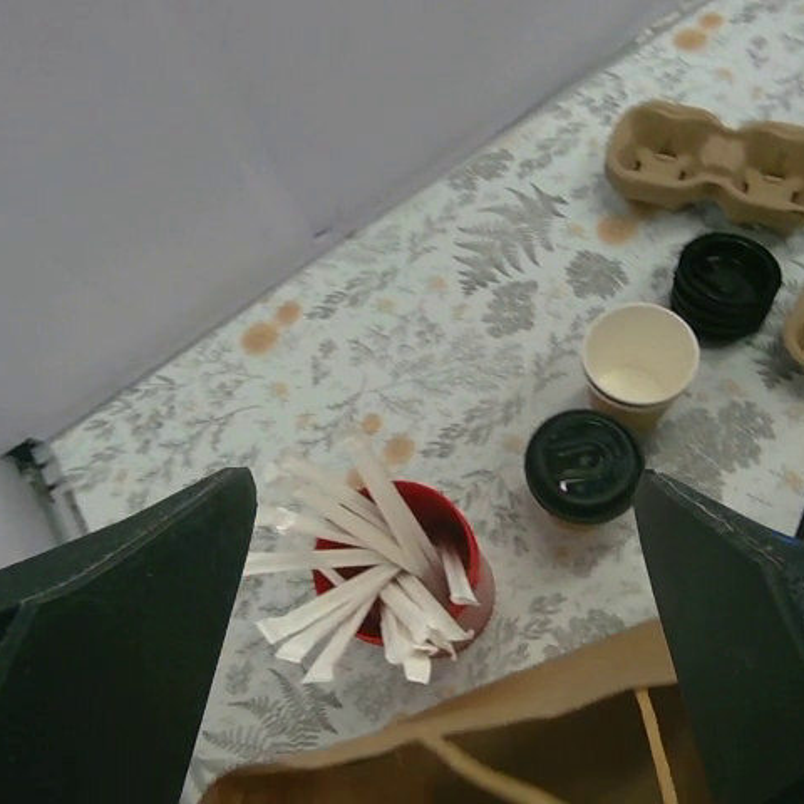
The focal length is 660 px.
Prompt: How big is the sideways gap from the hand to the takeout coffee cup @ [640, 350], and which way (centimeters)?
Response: Lining my fingers up with the takeout coffee cup @ [640, 350] takes a sideways move of 14.7 centimeters to the right.

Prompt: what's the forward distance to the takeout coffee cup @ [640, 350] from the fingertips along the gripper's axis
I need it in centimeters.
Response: Projected onto the approach axis, the distance from the fingertips to the takeout coffee cup @ [640, 350] comes to 27.8 centimeters.

